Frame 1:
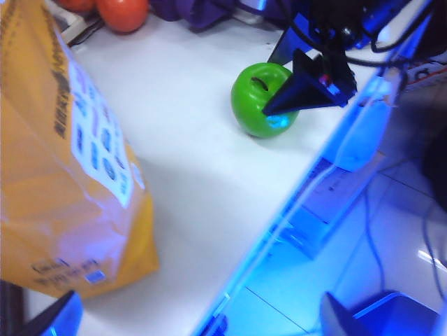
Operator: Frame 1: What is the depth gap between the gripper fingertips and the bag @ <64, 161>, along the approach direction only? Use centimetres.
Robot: 7.6
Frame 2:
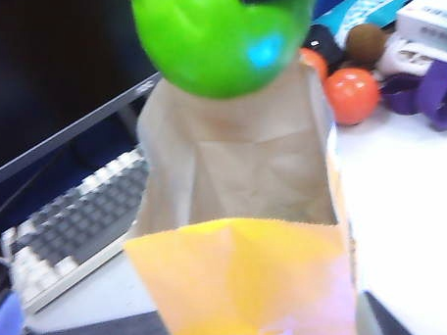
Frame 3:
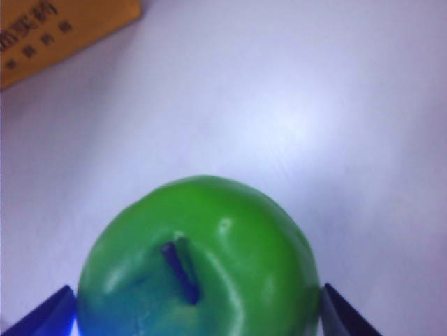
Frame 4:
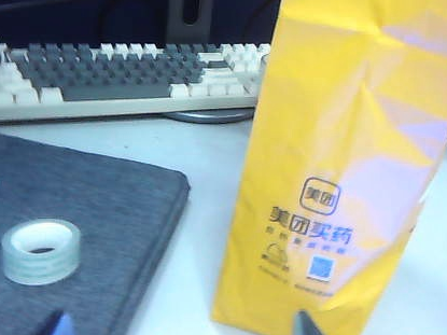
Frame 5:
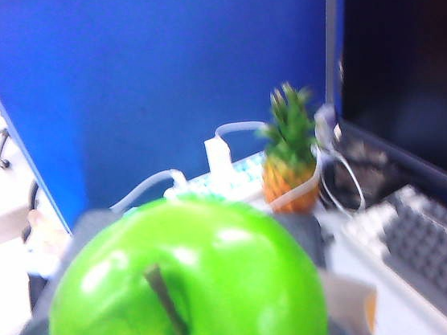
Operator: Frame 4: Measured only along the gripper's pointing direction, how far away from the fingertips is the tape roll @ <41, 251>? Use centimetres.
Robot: 17.1
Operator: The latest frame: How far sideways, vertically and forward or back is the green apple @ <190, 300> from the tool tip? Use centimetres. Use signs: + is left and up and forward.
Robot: -0.2, +1.7, -0.7
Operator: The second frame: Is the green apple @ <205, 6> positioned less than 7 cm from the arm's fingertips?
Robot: nope
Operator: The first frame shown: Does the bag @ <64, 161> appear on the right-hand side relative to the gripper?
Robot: nope
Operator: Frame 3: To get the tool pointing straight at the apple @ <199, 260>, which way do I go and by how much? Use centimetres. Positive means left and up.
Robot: -0.2, +1.8
